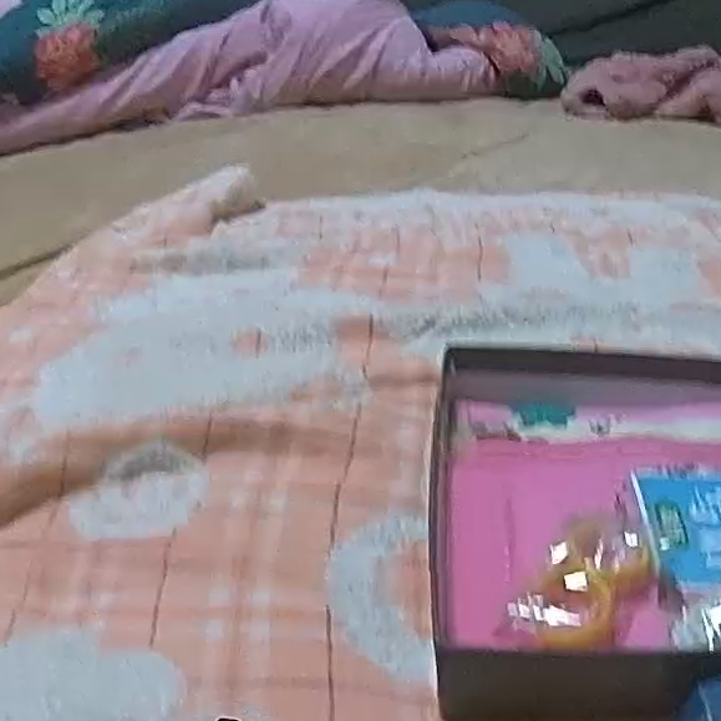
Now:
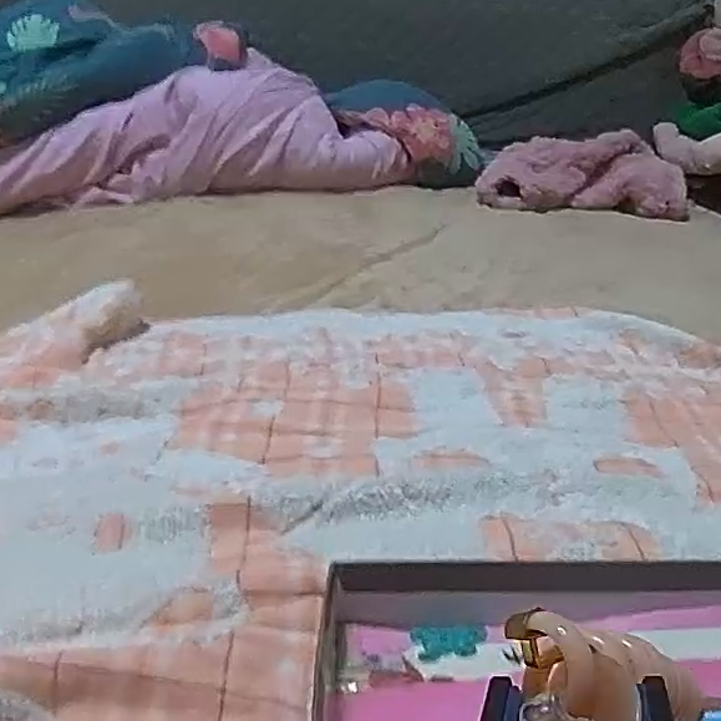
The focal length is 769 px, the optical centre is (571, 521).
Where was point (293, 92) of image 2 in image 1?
[382, 12]
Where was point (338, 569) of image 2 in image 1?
[451, 353]
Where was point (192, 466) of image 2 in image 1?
[317, 299]
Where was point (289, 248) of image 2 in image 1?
[388, 147]
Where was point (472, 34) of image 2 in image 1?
out of view
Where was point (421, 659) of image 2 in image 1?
[520, 425]
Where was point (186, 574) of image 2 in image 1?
[317, 367]
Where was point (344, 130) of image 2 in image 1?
[433, 45]
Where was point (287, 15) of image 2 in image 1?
out of view
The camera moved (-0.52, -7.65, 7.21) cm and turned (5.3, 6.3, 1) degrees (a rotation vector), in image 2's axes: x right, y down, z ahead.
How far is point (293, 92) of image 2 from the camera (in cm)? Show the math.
Same point in image 1: (382, 12)
Lens distortion: too large to triangulate
Depth by eye ≈ 120.8 cm
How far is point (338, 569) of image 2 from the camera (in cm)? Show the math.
Same point in image 1: (451, 353)
Lens distortion: too large to triangulate
Depth by eye ≈ 34.6 cm
